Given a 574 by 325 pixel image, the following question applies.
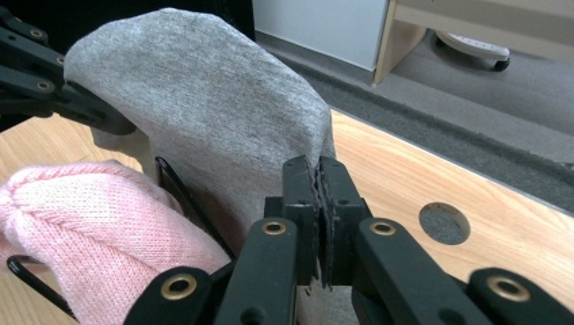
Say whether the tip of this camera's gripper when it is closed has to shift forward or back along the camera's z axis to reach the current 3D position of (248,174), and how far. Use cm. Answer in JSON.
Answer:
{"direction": "forward", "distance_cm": 2.4}

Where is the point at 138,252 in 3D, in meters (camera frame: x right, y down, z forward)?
(-0.054, 0.033, 0.106)

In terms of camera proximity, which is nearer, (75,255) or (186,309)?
(186,309)

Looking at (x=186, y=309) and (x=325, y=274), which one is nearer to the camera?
(x=186, y=309)

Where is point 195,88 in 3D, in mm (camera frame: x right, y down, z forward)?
(-38, -31, 123)

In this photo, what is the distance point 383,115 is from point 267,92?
1265mm

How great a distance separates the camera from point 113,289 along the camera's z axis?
10.4 cm

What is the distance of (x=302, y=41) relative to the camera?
155.8cm

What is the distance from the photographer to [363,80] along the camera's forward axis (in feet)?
4.79

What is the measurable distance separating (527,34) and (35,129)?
1.34 m

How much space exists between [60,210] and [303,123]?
9.1cm

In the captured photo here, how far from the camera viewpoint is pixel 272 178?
0.13m

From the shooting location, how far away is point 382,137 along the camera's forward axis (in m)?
0.39

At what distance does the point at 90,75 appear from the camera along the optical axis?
0.14m

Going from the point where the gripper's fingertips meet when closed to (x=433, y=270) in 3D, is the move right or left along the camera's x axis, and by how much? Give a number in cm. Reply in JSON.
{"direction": "right", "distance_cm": 1.9}

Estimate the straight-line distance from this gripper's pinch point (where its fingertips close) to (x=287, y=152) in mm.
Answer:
17

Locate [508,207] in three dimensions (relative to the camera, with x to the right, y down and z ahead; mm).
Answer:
(237, 49, 312)

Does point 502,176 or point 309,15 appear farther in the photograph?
point 309,15

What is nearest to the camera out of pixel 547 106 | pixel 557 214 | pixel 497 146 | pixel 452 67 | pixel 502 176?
pixel 557 214

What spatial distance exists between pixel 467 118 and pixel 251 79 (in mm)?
1384

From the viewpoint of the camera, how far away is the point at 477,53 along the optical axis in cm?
144.7

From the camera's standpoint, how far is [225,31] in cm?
11.2

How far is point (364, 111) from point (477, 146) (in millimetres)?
463

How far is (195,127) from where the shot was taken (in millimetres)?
130

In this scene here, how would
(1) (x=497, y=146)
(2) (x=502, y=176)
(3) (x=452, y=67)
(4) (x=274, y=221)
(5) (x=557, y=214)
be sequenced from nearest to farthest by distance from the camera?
(4) (x=274, y=221) < (5) (x=557, y=214) < (2) (x=502, y=176) < (1) (x=497, y=146) < (3) (x=452, y=67)

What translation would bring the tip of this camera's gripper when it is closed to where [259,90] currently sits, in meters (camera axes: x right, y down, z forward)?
(-0.020, -0.035, 0.005)

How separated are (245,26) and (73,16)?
684 millimetres
